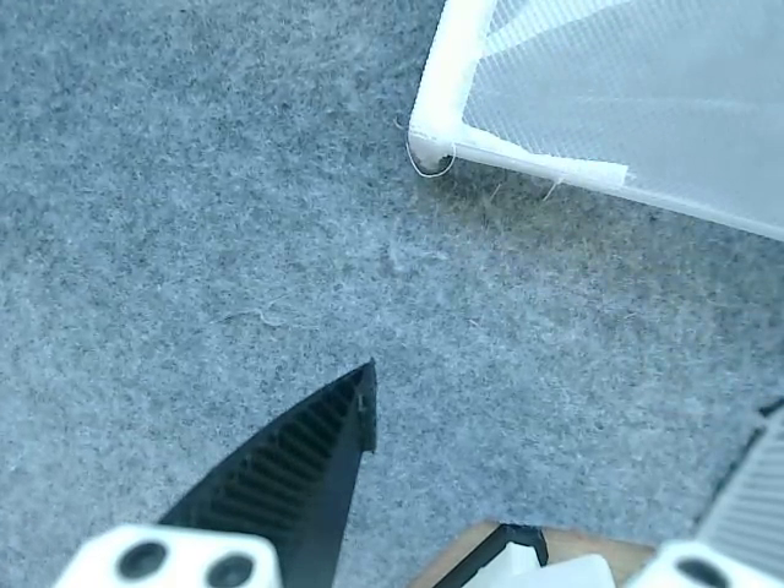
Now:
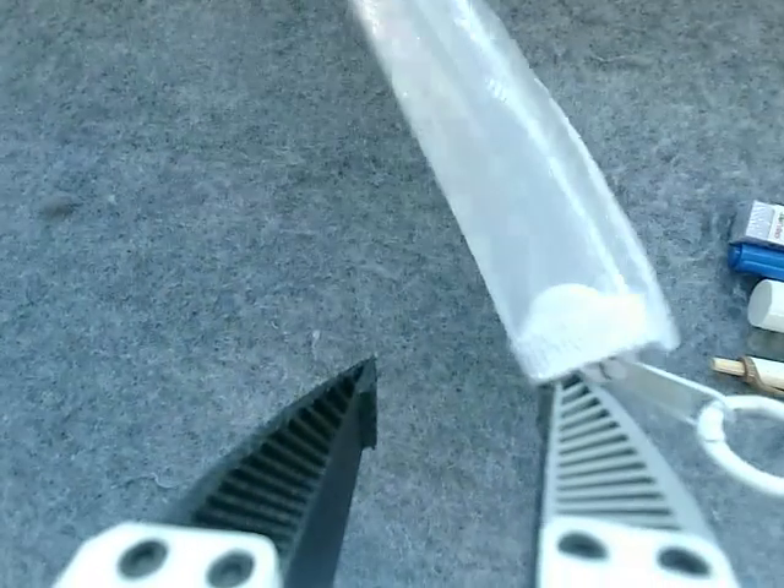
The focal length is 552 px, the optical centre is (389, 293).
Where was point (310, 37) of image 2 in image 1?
out of view
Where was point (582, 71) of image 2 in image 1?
out of view
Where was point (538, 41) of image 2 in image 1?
out of view
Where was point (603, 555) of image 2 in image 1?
on the gripper
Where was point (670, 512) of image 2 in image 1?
on the gripper
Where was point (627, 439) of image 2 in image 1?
on the gripper
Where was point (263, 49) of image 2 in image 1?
out of view
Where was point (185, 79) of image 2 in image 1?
out of view
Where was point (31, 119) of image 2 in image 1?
out of view
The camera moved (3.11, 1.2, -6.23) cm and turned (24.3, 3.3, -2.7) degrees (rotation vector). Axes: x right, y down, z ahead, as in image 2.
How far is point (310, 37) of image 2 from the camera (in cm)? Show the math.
Match in image 1: out of view, so can't triangulate
Estimated depth ≈ 28.2 cm
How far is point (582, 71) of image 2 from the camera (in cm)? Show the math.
Match in image 1: out of view, so can't triangulate
Estimated depth ≈ 26.4 cm
